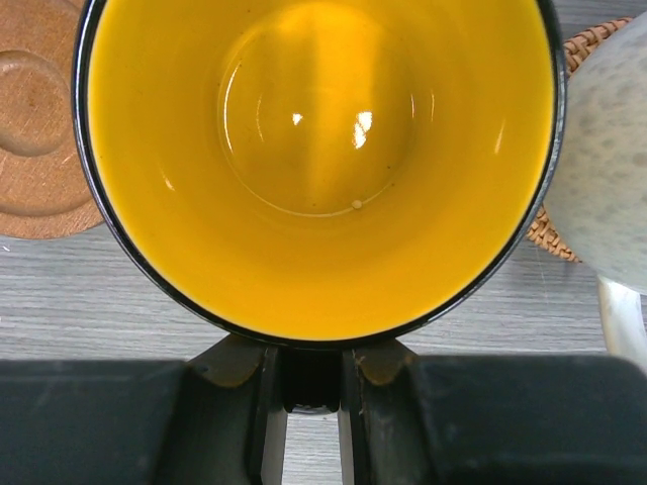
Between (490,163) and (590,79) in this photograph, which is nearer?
(490,163)

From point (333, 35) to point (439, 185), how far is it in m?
0.065

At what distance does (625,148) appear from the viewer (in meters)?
0.101

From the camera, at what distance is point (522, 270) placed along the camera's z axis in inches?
7.07

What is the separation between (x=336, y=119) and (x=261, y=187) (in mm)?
37

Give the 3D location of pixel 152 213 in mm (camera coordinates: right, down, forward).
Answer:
(-36, -7, 86)

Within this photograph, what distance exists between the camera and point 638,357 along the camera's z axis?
139mm

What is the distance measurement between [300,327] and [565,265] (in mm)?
149

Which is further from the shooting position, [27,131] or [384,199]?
[27,131]

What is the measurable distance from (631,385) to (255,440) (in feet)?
0.211

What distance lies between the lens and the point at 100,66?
0.071m

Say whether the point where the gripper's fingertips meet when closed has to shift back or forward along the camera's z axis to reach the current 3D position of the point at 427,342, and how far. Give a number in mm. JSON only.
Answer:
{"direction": "forward", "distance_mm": 38}

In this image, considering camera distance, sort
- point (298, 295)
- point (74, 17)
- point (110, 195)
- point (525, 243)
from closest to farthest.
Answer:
1. point (110, 195)
2. point (298, 295)
3. point (74, 17)
4. point (525, 243)

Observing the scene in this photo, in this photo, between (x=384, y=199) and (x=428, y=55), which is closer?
(x=428, y=55)

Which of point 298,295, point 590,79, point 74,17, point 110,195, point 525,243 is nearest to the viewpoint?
point 110,195

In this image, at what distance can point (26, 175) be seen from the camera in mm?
163

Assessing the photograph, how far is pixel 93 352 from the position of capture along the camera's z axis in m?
0.190

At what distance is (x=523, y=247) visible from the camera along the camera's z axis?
177 mm

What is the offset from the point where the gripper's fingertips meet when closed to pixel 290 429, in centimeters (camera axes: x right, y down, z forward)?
(-1.2, 7.4, 5.0)

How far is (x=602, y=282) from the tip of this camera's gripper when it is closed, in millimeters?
111

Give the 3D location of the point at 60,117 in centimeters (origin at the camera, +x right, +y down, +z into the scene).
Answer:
(-10.5, -5.3, 16.0)

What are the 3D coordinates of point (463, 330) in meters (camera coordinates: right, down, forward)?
(0.068, 0.039, 0.186)

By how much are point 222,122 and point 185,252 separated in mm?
66

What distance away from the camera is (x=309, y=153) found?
0.145 meters

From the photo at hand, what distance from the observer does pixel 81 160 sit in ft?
0.240

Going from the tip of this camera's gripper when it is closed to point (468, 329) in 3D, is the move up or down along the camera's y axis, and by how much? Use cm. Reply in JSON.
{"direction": "down", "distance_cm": 2.1}

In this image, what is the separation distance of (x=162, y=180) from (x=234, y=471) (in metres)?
0.065
